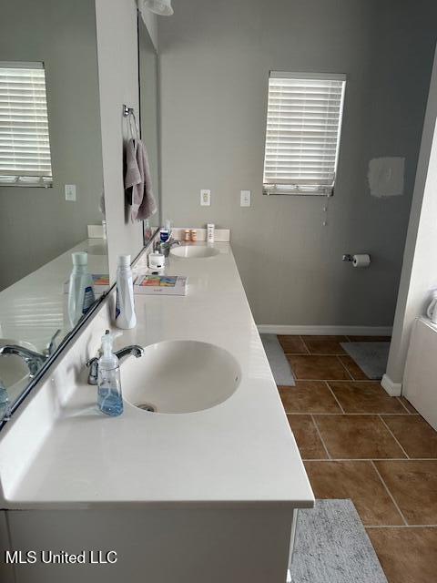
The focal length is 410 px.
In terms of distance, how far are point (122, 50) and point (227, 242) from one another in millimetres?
1696

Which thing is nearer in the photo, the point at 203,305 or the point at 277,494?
the point at 277,494

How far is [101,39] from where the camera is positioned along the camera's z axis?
1.41 metres

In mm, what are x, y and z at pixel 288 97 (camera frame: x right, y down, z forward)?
(525, -1457, 3094)

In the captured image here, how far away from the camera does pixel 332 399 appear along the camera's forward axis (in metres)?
2.61

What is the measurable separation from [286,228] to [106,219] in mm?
2089

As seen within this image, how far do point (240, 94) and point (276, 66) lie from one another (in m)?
0.32

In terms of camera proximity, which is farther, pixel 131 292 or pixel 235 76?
pixel 235 76

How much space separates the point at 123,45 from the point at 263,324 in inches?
94.0

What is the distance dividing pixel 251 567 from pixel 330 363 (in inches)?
95.6

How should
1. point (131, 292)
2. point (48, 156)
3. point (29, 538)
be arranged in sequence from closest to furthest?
point (29, 538), point (48, 156), point (131, 292)

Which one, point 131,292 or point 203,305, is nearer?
point 131,292

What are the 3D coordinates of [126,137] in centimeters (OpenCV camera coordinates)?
(-42, -71, 188)

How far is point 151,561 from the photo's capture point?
79 cm

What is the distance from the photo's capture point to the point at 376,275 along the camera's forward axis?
3.50 m

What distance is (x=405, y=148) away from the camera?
323 cm

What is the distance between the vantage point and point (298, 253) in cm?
341

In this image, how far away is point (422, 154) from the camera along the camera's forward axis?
231 cm

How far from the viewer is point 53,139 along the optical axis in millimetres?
1005

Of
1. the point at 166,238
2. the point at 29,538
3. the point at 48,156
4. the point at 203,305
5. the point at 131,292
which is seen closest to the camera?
the point at 29,538

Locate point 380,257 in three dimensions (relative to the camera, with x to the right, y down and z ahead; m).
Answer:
(1.36, -0.29, 3.45)

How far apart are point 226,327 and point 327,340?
2.21 metres

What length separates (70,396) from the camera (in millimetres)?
1047
